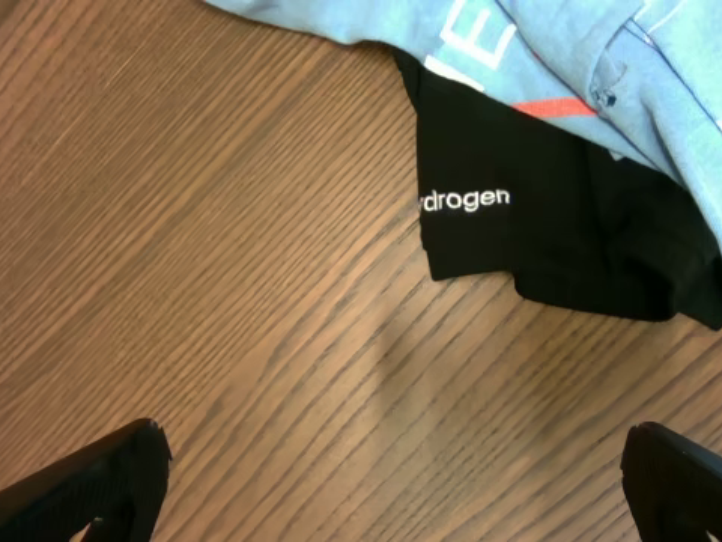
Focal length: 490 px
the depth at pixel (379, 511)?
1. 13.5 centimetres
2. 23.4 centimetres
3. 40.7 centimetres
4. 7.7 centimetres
2
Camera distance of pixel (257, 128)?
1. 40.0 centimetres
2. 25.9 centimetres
2
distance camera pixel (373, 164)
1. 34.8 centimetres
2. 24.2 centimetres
2
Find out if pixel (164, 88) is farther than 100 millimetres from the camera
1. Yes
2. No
1
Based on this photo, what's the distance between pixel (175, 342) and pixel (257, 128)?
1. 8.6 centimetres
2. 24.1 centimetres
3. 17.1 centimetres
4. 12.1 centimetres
4
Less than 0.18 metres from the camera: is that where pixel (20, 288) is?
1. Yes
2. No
2
